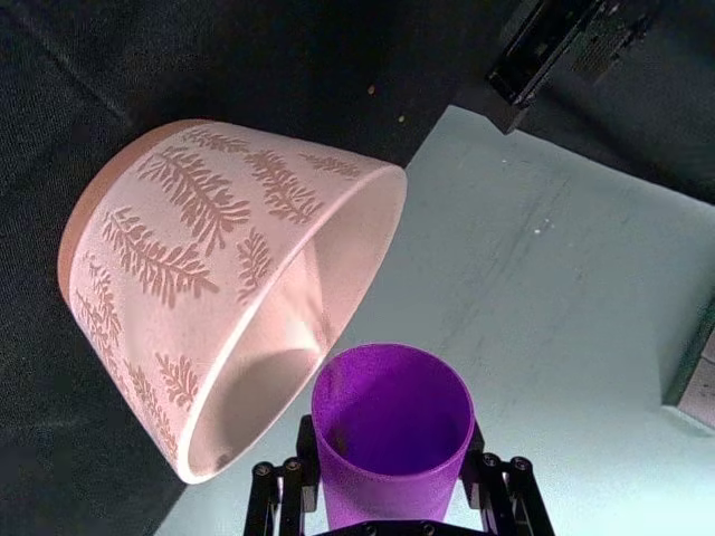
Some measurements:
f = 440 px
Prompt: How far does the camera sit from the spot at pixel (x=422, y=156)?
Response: 32.6in.

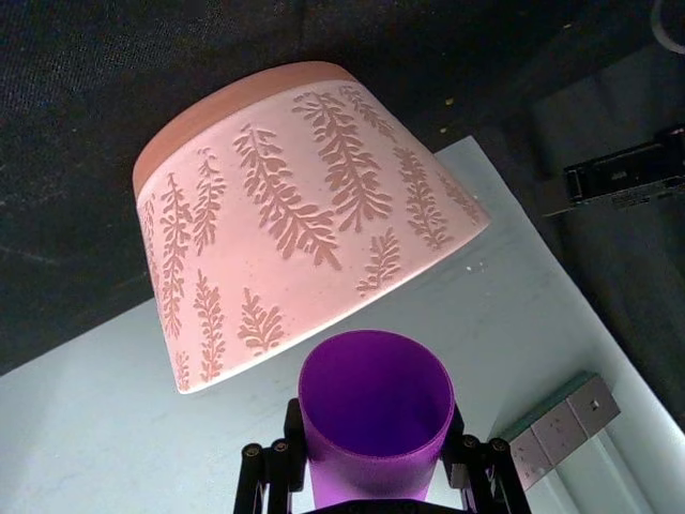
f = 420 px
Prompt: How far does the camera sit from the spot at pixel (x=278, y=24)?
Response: 4.7in.

